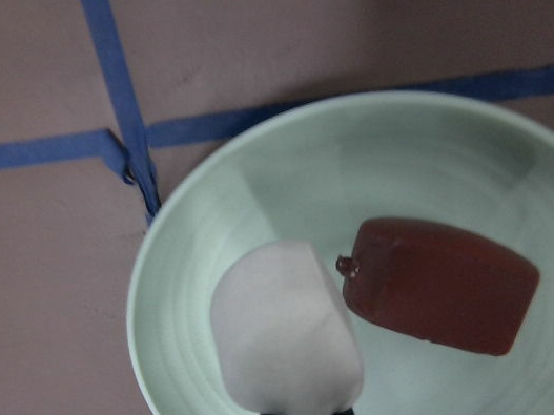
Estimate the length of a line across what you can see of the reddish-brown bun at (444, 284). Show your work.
Physical span ≈ 5.7 cm
Opposite edges: (351, 257), (526, 309)
Span in the image = √((526 - 351)² + (309 - 257)²) = 183 px
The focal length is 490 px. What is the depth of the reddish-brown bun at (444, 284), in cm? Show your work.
Depth = focal length × physical span / span in the image = 490 × 5.7 / 183 = 15.3 cm
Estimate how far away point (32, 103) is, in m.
0.186
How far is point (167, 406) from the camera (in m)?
0.214
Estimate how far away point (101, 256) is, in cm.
21.3
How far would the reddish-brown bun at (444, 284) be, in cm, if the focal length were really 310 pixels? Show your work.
Depth = focal length × physical span / span in the image = 310 × 5.7 / 183 = 9.7 cm
